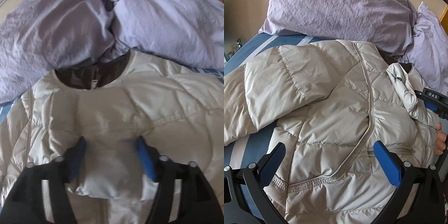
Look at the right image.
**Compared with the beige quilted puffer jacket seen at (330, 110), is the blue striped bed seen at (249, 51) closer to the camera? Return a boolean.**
False

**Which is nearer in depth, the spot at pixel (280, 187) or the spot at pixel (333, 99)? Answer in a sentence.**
Between the spot at pixel (280, 187) and the spot at pixel (333, 99), the one closer to the camera is the spot at pixel (280, 187).

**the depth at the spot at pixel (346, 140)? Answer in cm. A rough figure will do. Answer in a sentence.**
Judging by eye, the spot at pixel (346, 140) is 13 centimeters from the camera.

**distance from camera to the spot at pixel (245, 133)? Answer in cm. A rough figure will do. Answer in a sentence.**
The distance between the lens and the spot at pixel (245, 133) is 11 centimeters.

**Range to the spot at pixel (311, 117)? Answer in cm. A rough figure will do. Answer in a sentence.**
The spot at pixel (311, 117) lies at roughly 14 centimeters from the camera.

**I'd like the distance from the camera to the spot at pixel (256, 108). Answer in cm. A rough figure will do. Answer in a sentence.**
From where the picture was taken, the spot at pixel (256, 108) is about 13 centimeters away.

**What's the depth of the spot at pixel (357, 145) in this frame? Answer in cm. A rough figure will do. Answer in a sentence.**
The spot at pixel (357, 145) is at a depth of 13 centimeters.

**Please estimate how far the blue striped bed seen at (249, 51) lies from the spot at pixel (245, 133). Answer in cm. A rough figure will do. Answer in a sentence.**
distance from the blue striped bed seen at (249, 51) to the spot at pixel (245, 133) is roughly 27 centimeters

